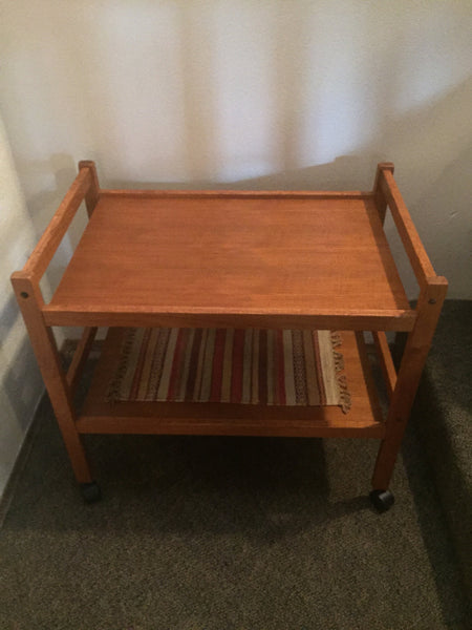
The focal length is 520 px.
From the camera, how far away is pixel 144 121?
4.03 feet

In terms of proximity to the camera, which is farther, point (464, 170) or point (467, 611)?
point (464, 170)

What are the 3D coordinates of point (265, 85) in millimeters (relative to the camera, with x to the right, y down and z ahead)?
(68, -523, 1177)

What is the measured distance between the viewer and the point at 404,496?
128 centimetres

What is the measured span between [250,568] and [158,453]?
15.1 inches

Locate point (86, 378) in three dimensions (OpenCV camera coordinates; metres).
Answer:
(-0.46, 0.19, 1.57)

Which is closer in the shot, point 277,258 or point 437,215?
point 277,258

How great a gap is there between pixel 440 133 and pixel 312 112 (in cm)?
31

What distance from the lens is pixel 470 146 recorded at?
4.09 ft

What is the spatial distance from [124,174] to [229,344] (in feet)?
1.66

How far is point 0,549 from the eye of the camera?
3.89 ft

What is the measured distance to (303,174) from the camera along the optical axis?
4.30ft

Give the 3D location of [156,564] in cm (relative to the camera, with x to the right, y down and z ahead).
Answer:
(-18, 56, 115)

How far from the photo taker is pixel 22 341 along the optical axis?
1.35 metres

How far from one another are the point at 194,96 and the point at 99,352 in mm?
846

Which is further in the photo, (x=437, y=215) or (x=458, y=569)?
(x=437, y=215)

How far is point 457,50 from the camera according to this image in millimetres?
1114

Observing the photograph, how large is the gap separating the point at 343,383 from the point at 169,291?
0.48 metres

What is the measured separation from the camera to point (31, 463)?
1356 millimetres

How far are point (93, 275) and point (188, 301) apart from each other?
213 millimetres

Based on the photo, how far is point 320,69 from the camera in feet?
3.78
